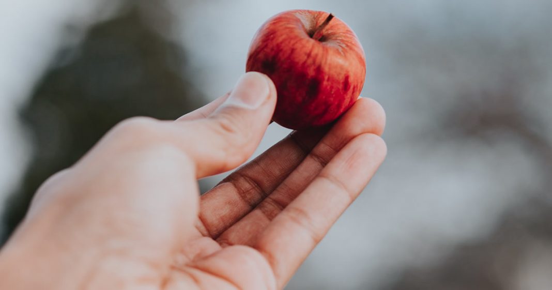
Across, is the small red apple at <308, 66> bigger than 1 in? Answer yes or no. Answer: yes
